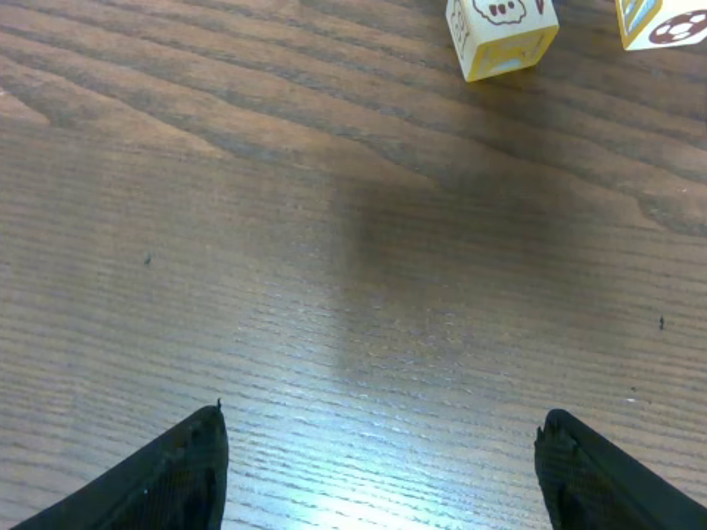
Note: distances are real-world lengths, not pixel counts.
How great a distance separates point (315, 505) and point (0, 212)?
0.171m

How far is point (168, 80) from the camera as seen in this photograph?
0.656ft

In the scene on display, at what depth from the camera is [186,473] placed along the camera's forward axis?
78 millimetres

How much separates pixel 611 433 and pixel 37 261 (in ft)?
0.768

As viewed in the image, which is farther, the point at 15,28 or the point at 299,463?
the point at 15,28

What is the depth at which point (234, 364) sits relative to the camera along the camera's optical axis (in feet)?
0.617

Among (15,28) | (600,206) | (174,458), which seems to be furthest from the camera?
(15,28)

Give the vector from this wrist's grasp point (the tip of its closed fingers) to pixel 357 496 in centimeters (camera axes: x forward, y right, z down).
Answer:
(8.5, -0.4, 5.4)

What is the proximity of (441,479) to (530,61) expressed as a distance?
0.165m

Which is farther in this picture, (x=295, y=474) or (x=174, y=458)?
(x=295, y=474)

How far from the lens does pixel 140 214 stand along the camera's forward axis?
0.643 ft

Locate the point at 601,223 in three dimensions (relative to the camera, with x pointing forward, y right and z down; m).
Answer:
(0.181, 0.097, -0.016)

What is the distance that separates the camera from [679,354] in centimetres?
17.4

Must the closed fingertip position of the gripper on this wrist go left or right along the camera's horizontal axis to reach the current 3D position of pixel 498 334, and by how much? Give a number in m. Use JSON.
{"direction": "right", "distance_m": 0.051}

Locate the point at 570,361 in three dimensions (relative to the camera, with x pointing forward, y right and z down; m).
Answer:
(0.177, 0.083, 0.037)

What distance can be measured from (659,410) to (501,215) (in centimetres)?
9.5

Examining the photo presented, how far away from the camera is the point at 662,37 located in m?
0.175

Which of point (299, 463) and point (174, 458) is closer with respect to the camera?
point (174, 458)

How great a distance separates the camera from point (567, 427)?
0.265ft

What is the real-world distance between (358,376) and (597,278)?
0.099 metres

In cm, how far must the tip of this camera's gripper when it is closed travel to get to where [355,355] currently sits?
8.9

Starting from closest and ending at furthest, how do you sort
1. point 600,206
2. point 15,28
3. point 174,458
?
point 174,458, point 600,206, point 15,28

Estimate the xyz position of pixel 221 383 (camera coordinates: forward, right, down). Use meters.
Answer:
(0.188, -0.050, 0.046)

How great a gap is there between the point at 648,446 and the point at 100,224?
0.230 meters

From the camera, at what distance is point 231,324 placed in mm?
189

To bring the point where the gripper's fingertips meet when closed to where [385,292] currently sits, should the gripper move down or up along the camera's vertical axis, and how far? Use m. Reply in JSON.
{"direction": "up", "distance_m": 0.023}

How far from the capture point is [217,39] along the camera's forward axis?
200 mm
